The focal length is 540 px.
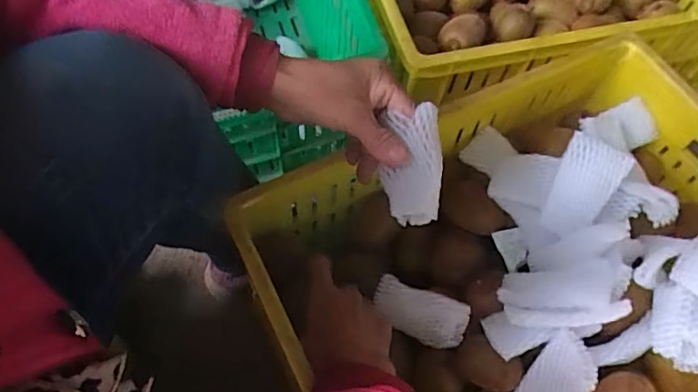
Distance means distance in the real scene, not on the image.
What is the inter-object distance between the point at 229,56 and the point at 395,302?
28.4 cm

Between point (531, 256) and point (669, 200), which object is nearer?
point (669, 200)

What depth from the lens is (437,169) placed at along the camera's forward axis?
401 millimetres

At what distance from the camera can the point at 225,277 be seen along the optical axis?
0.743 m

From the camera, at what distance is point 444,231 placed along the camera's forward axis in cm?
55.2

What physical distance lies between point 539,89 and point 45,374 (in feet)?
1.751

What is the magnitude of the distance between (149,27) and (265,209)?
0.650ft

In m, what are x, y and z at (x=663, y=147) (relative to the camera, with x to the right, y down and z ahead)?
(0.362, -0.056, 0.618)

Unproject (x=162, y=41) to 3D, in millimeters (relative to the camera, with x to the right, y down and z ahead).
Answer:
(-126, -104, 364)

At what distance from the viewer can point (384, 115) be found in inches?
16.58

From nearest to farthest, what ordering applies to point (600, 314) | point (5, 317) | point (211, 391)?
point (5, 317), point (600, 314), point (211, 391)

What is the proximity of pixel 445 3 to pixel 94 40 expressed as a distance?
532mm

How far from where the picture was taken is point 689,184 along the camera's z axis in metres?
0.609

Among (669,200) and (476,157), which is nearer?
(669,200)

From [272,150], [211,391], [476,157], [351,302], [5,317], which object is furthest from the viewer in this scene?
[211,391]

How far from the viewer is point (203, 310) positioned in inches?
29.84

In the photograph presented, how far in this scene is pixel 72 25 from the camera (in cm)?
36.5

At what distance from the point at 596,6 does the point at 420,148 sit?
46.6 cm

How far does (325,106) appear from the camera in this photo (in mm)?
396

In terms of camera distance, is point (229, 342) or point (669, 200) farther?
point (229, 342)

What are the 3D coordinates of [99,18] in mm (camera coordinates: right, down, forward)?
(-165, -117, 356)

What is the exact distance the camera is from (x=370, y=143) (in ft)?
1.341

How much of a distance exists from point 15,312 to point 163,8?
230mm
